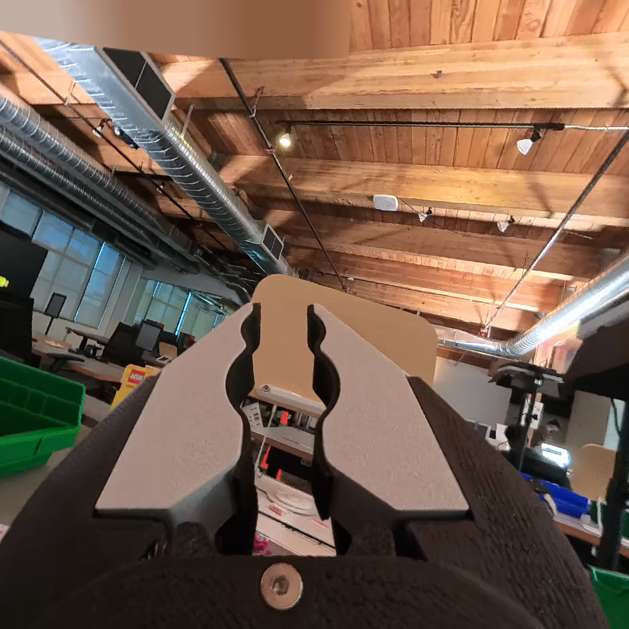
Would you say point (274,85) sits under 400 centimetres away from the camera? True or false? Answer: True
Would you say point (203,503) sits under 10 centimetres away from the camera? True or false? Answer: True
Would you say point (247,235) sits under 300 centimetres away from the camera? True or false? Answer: False
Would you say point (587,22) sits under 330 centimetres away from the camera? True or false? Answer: True
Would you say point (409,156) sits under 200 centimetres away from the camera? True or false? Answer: False
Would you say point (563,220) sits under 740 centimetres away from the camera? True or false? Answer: True
